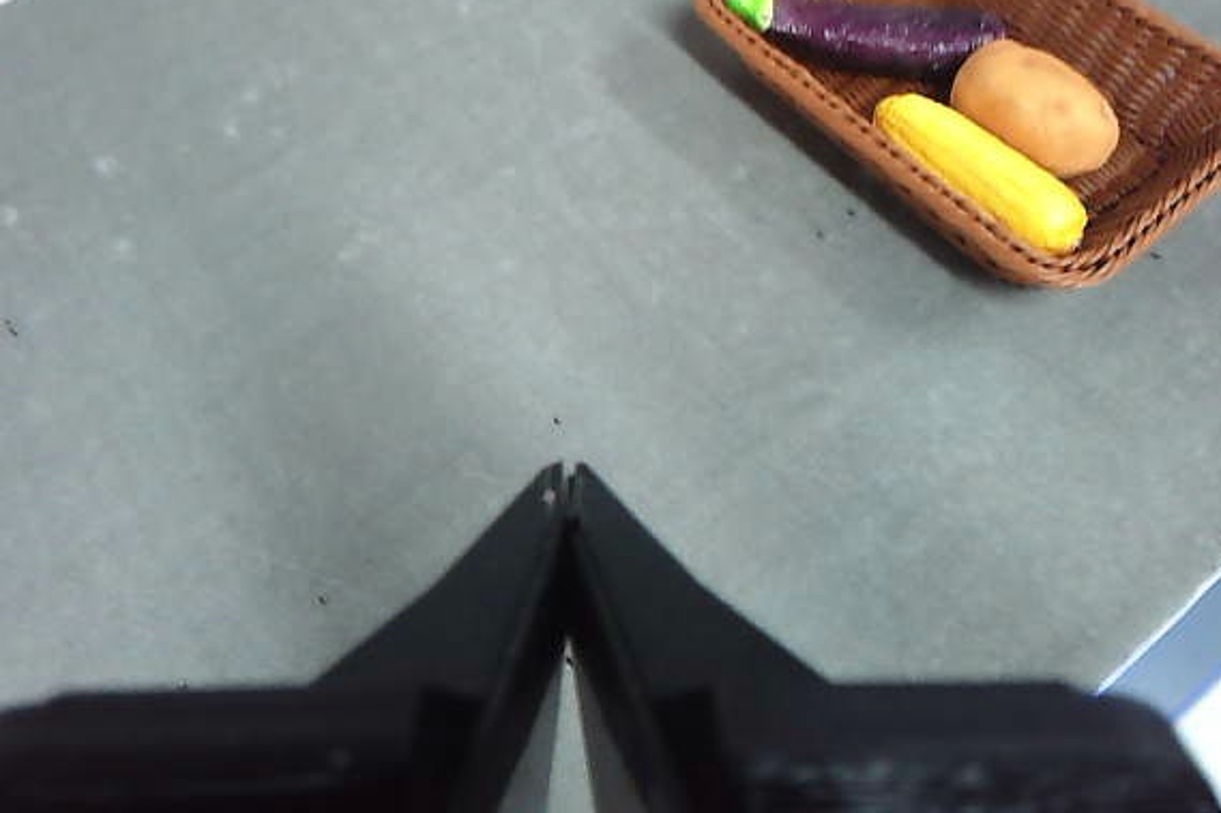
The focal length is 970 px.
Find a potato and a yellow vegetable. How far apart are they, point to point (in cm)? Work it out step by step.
Potato: pixel (1013, 89), depth: about 53.6 cm
Yellow vegetable: pixel (1024, 196), depth: about 50.2 cm
Offset across the image: about 6.3 cm
Depth offset = 53.6 - 50.2 = 3.4 cm
Distance = sqrt(offset across the image^2 + depth offset^2) = sqrt(6.3^2 + 3.4^2) = 7.2 cm
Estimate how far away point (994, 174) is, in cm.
51.2
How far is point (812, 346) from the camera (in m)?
0.529
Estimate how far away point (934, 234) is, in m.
0.557
